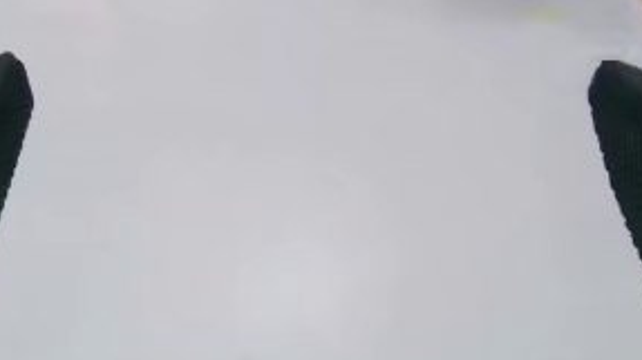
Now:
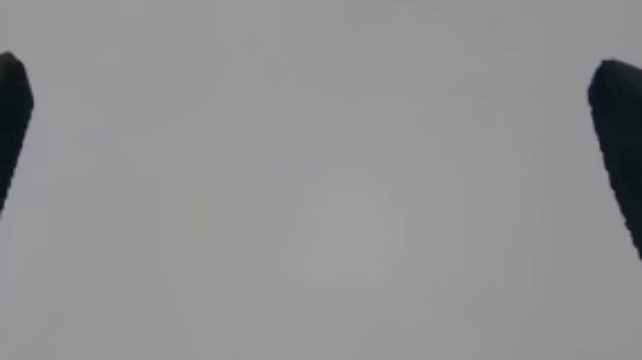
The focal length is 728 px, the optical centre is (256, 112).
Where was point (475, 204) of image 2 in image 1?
[423, 261]
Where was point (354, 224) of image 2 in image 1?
[309, 276]
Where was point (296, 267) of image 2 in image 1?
[252, 314]
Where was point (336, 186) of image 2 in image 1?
[294, 238]
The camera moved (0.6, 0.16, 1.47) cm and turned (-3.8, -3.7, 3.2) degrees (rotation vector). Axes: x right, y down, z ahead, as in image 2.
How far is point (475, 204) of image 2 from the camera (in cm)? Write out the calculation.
Match in image 1: (423, 261)
Lens distortion: small
With the camera's turn undone = (423, 261) rotated by (3.8, 3.7, -3.2) degrees = (478, 203)
Disparity in x = 478 - 475 = 3 px, too small to triangulate
Depth ≈ 29.5 cm
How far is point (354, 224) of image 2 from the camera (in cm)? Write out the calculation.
Match in image 1: (309, 276)
Lens distortion: small
With the camera's turn undone = (309, 276) rotated by (3.8, 3.7, -3.2) degrees = (363, 222)
Disparity in x = 363 - 354 = 9 px, too small to triangulate
Depth ≈ 28.4 cm
